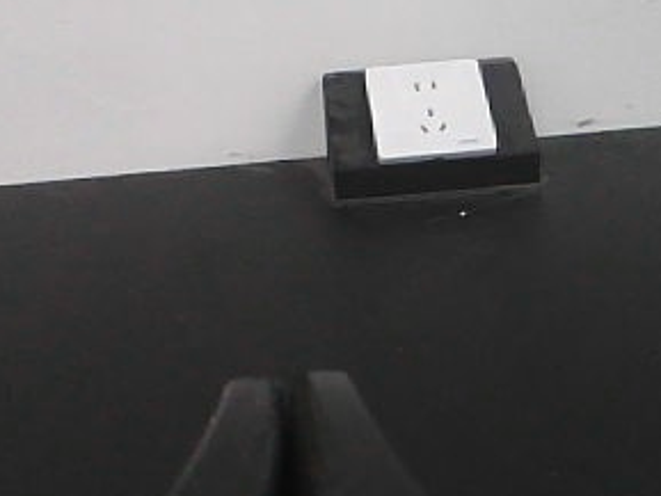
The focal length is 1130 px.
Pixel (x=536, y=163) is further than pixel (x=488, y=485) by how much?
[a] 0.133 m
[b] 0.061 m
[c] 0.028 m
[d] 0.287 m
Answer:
d
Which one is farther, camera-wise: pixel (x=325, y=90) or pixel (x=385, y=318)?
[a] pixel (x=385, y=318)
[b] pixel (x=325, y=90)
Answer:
b
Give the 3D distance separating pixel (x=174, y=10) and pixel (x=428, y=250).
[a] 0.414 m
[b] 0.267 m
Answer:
b
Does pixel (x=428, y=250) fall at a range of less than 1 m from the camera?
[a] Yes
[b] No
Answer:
a
